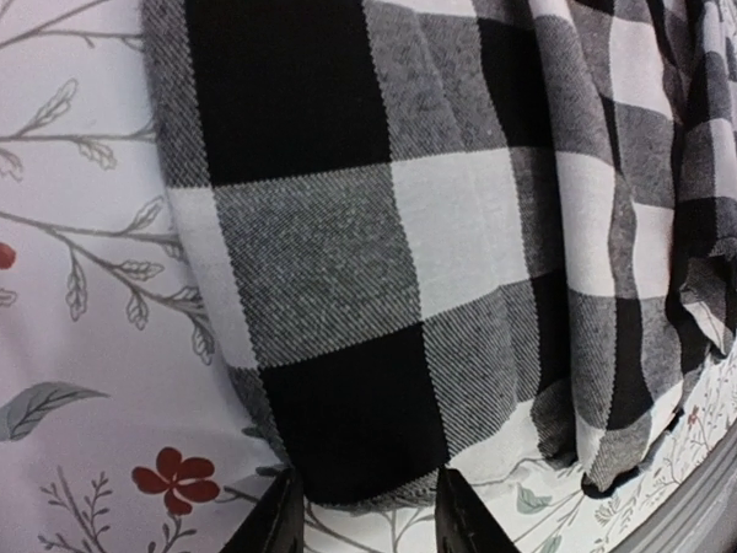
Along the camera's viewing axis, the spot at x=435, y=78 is 9.5 centimetres out.
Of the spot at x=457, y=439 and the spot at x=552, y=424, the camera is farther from the spot at x=552, y=424.
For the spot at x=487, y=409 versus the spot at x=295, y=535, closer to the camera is the spot at x=295, y=535.
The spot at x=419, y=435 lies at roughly 9.7 centimetres from the camera.
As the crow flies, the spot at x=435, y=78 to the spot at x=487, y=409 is 8.8 centimetres.
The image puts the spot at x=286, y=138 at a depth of 7.9 centimetres.
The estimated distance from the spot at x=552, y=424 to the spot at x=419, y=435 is 5.9 centimetres.
